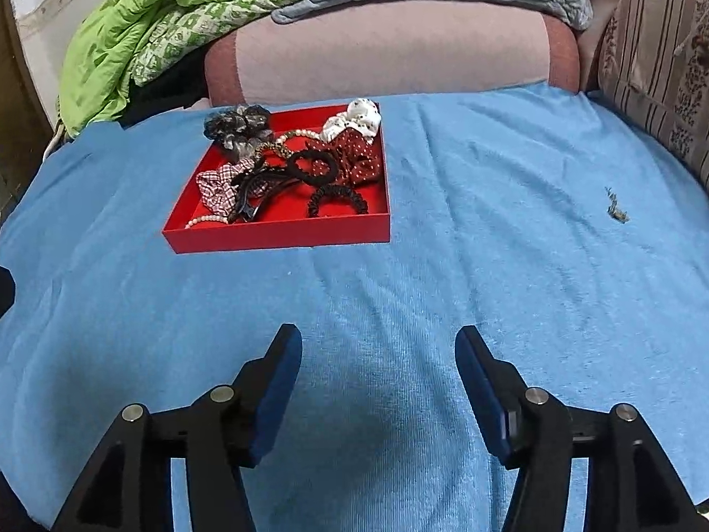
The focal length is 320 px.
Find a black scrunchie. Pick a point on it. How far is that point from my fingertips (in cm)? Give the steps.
Where the fingertips would meet: at (380, 335), depth ≈ 12.9 cm
Black scrunchie: at (314, 155), depth ≈ 34.8 cm
Ahead = object depth − fingertip depth = 34.8 − 12.9 = 21.9 cm
Right of the fingertips ≈ -7.2 cm
Down from the fingertips ≈ -13.8 cm
Straight-line distance = √(ahead² + right² + down²) = √(21.9² + (-7.2)² + (-13.8)²) = 26.9 cm
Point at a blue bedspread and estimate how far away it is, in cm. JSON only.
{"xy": [645, 312], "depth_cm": 22.1}
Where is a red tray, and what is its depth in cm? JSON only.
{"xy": [284, 224], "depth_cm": 28.2}
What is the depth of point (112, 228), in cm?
33.4
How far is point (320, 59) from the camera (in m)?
0.523
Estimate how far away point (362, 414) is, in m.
0.197
